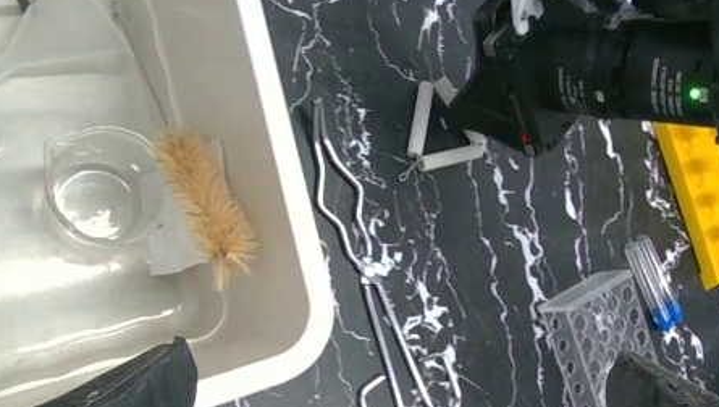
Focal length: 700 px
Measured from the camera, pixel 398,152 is 50 centimeters away.
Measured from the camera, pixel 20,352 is 37 centimeters away.
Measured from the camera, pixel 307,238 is 30 centimeters away.
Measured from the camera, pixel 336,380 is 45 centimeters away.
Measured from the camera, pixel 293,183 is 30 centimeters away.
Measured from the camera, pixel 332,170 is 48 centimeters away.
